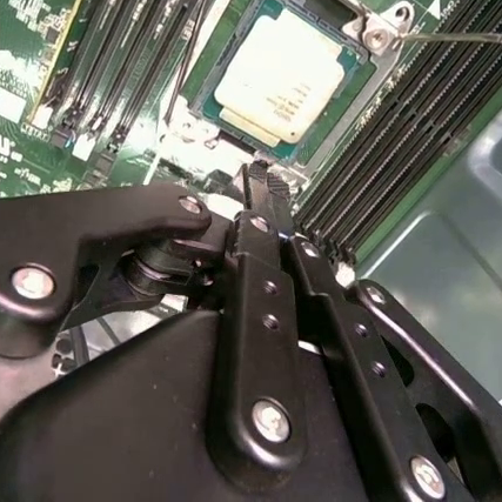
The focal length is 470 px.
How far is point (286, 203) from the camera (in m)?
0.154
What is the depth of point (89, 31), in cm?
18.3
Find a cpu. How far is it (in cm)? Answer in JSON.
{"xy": [281, 77], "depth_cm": 18.7}
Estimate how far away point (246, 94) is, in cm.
19.1
